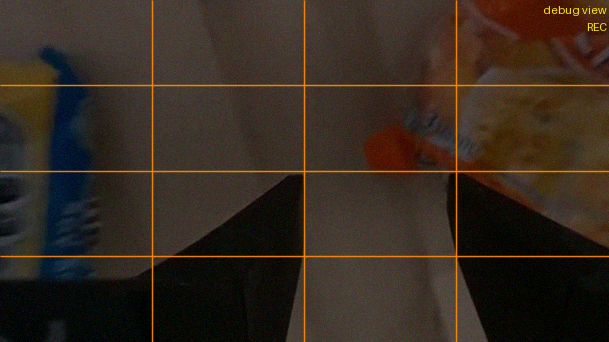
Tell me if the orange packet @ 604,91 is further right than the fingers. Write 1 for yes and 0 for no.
1
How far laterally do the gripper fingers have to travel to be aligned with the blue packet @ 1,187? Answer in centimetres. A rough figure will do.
Maybe 9 centimetres left.
